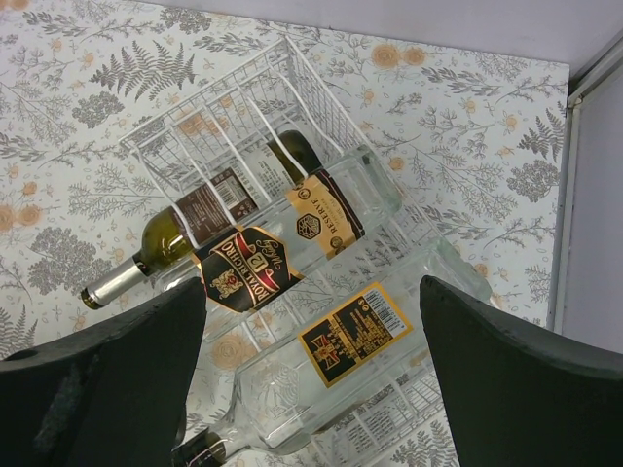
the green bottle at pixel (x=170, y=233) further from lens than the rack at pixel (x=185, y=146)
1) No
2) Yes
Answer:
1
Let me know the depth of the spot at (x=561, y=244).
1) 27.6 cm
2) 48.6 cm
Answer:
2
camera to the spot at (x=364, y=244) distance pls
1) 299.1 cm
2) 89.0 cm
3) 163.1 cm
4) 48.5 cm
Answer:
4
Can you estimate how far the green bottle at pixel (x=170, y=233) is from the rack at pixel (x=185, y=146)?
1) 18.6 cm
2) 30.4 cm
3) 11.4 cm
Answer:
1
